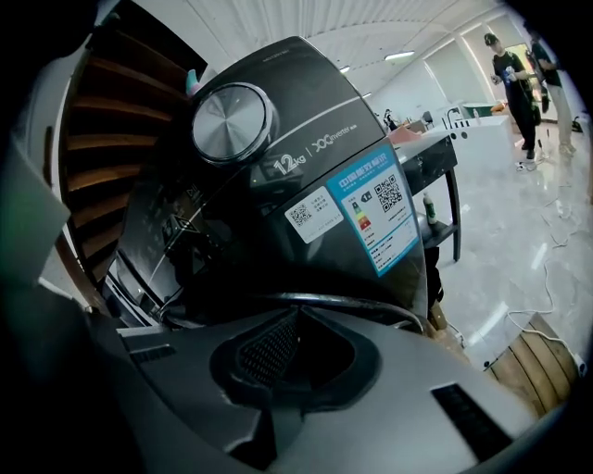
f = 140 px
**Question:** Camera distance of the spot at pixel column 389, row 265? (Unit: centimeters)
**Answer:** 13.4 cm.

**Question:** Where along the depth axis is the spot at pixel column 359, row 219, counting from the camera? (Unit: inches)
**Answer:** 4.5 in.

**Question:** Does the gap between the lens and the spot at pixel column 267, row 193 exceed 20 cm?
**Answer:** No.

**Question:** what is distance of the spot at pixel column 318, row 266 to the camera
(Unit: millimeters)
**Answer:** 128 mm.

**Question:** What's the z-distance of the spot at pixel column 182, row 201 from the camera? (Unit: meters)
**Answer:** 0.104 m.

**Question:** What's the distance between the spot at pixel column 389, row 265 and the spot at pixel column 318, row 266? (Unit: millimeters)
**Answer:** 80 mm.

